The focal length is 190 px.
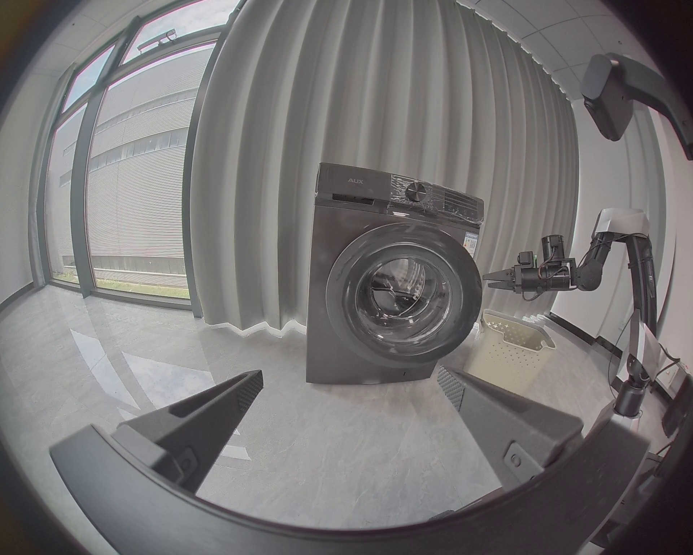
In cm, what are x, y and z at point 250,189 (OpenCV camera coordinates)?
(-46.1, -42.1, 80.1)

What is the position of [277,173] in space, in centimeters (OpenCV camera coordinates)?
(-31.5, -47.7, 77.4)

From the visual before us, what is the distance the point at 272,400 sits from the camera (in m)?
0.633

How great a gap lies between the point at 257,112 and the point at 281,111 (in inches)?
4.66

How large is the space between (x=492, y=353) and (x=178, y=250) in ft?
6.316

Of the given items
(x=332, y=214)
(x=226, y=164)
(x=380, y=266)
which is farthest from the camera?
(x=226, y=164)

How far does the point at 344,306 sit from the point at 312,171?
0.664m

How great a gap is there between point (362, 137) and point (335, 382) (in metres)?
1.170

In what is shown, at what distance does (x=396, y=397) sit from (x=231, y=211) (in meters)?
1.137

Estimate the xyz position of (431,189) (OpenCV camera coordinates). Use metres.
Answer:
(0.271, -0.273, 0.524)

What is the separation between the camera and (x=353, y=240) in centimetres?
55.3

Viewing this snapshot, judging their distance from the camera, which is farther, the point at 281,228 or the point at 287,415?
the point at 281,228

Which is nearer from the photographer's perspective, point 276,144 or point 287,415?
point 287,415

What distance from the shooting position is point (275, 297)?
985mm

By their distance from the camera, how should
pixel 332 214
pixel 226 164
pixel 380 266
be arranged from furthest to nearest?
pixel 226 164
pixel 380 266
pixel 332 214

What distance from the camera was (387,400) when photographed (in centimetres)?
70.0

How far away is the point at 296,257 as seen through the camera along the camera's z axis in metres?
0.996

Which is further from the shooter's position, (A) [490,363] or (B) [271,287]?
(B) [271,287]

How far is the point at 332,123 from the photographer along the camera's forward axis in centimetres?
74.3

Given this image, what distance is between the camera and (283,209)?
85.3 cm

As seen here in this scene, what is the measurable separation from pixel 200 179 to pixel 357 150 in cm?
79.8

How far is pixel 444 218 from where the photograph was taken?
551 millimetres

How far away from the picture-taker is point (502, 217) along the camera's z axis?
1029 mm
